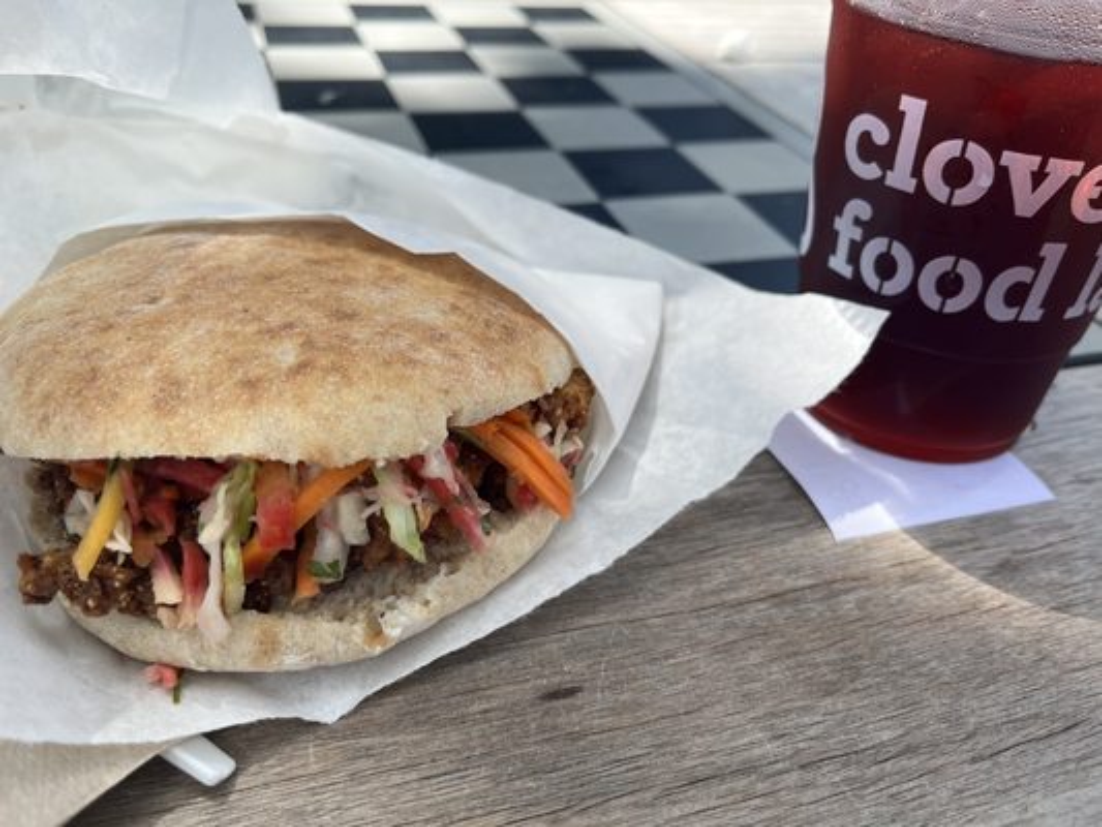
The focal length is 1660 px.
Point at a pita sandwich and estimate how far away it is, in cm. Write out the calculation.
Position in the image: (282, 441)
Endpoints: (1, 445), (584, 437)
Size in the image = sqrt((584 - 1)^2 + (445 - 437)^2) = 583 px
Physical size ≈ 14.0 cm
Distance from the camera = focal length * physical size / size in the image = 1660 * 14.0 / 583 = 39.9 cm
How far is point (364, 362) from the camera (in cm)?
39.5
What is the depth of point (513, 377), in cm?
41.9
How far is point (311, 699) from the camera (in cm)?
39.0
